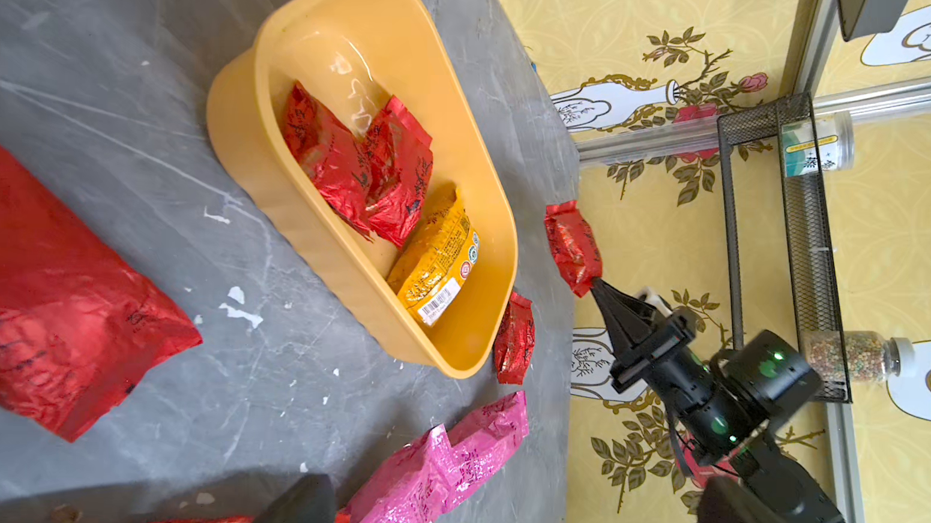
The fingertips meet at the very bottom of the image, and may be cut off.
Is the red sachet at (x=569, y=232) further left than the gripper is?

no

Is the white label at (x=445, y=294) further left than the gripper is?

yes

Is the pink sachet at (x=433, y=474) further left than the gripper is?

yes

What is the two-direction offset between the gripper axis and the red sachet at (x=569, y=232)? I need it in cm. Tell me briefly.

Shift 6 centimeters to the right and 7 centimeters down.

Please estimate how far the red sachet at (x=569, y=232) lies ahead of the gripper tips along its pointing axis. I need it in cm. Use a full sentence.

Projected onto the approach axis, the distance from the fingertips to the red sachet at (x=569, y=232) comes to 34 centimeters.

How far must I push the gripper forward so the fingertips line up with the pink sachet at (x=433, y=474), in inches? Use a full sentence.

Along where the gripper points, the separation between its tips and the pink sachet at (x=433, y=474) is 5 inches.

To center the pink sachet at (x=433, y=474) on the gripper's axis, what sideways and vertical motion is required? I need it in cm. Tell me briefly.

Go 6 centimeters to the left and 17 centimeters down.

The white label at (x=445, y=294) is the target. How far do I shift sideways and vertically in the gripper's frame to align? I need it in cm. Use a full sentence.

The gripper should go 5 centimeters to the left and 8 centimeters down.

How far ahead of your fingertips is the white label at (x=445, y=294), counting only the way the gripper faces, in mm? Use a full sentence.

Along the tool axis, the white label at (x=445, y=294) sits beyond the tool tip by 228 millimeters.

